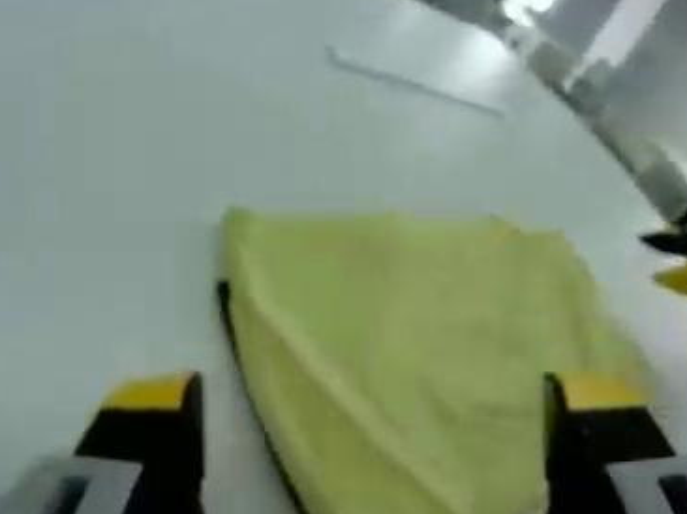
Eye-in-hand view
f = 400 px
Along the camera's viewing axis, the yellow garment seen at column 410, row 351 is 0.227 metres out.
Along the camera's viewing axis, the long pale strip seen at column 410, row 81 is 0.510 metres out.
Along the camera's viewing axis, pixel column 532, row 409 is 0.231 metres out.
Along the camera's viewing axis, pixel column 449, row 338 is 0.245 metres out.
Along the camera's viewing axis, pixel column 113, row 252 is 0.196 metres out.
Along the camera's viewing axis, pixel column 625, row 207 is 0.593 metres out.
